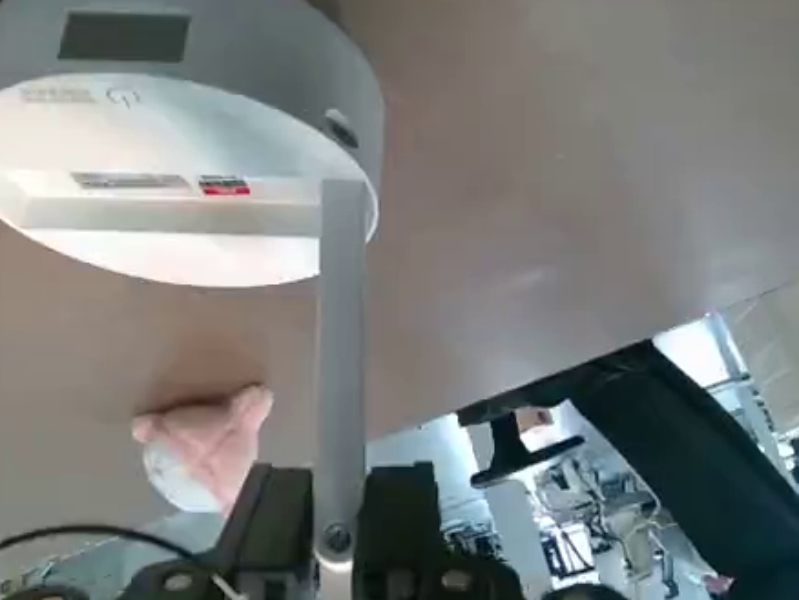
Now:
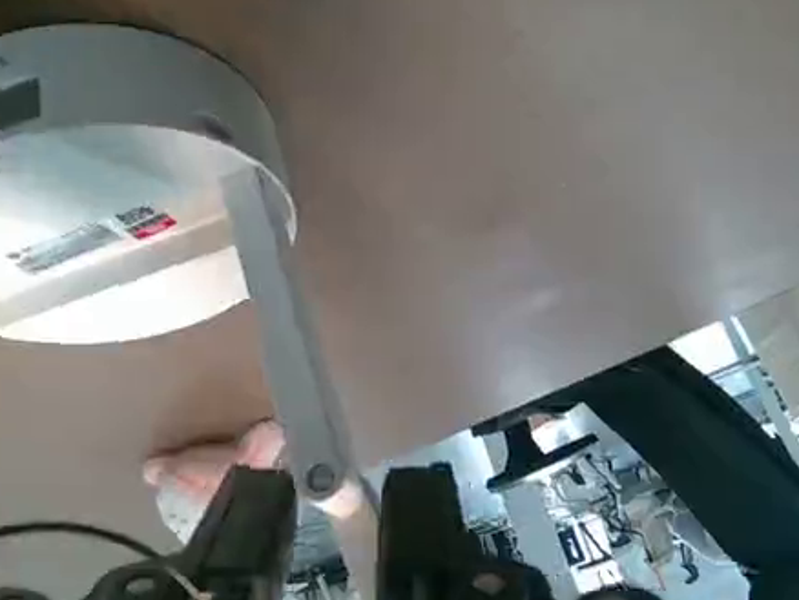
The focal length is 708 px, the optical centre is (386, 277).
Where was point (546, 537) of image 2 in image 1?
[528, 542]
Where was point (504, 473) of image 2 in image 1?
[489, 470]
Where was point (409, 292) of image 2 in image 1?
[403, 260]
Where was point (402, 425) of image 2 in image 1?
[390, 403]
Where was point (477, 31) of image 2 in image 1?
out of view
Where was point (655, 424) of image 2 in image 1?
[641, 425]
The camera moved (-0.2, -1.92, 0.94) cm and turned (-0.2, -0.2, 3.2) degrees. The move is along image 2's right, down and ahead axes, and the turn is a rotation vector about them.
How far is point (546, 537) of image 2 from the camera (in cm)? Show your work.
Match in image 1: (528, 542)
Lens distortion: small
With the camera's turn undone = (528, 542) rotated by (0.2, 0.2, -3.2) degrees = (545, 531)
Parallax in y = 531 - 537 = -6 px, too small to triangulate
Depth ~ 288.0 cm
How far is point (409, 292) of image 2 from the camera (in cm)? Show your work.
Match in image 1: (403, 260)
Lens distortion: small
With the camera's turn undone = (403, 260) rotated by (0.2, 0.2, -3.2) degrees = (404, 257)
Parallax in y = 257 - 292 = -35 px
Pixels from centre = 257 - 277 = -20 px
Depth = (focal length * move down - pixels from centre * move ahead) / parallax = (708 * (-1.92) - (-20) * 0.94) / (-35) = (-1359.36 - (-18.8)) / (-35) = -1340.56 / (-35) = 38.3 cm
